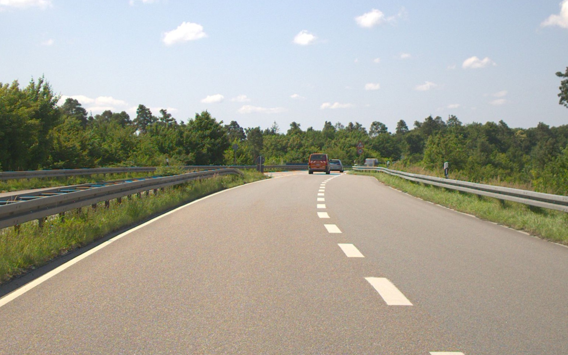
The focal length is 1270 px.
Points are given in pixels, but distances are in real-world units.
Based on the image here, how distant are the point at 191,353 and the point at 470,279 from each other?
6.99 meters

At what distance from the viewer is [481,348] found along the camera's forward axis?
33.9 feet

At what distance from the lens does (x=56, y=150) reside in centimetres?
6836

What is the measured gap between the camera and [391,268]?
17.3 metres

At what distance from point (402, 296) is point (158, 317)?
10.4ft

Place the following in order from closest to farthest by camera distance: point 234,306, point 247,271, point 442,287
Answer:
point 234,306
point 442,287
point 247,271

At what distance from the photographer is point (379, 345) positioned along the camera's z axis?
10279 millimetres

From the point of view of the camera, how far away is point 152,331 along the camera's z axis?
10.9m

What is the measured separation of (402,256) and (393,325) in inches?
315

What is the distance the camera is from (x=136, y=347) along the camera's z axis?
32.9 ft

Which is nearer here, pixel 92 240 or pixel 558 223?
pixel 92 240

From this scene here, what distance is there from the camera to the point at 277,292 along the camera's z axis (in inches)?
560

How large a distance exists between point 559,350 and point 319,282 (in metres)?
5.34

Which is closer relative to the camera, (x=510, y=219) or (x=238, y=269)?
(x=238, y=269)

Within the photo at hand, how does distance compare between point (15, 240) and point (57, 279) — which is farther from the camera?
point (15, 240)

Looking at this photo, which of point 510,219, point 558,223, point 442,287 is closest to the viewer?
point 442,287

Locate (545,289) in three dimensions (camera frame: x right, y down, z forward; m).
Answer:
(3.08, 1.31, 15.04)

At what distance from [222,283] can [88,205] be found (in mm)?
7576

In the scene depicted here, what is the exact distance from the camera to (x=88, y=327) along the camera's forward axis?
11.2 meters

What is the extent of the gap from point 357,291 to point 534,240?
1009cm

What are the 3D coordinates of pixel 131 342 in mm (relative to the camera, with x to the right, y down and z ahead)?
(-1253, 1354, 10457)

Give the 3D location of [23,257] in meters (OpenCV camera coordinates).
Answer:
(-3.26, 1.00, 15.81)

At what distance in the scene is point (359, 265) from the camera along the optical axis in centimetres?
1780
